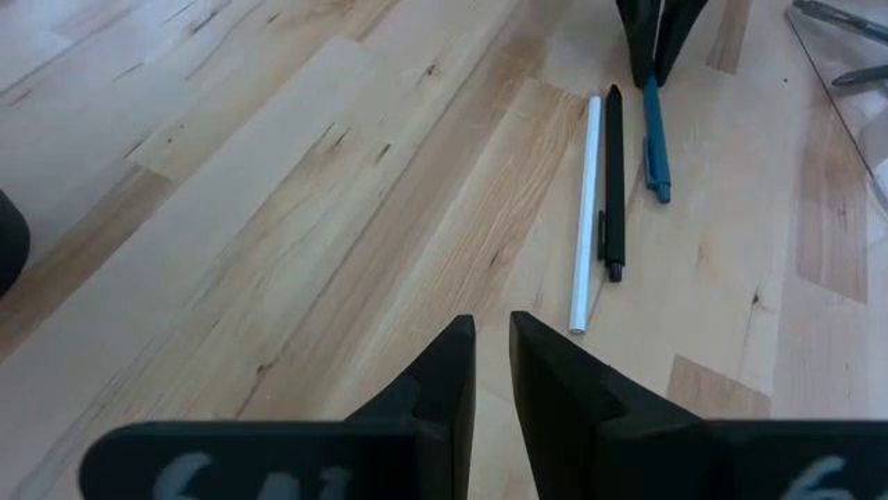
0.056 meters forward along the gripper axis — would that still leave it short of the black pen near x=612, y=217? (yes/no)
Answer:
Yes.
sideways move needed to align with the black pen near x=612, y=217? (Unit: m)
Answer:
Right 0.079 meters.
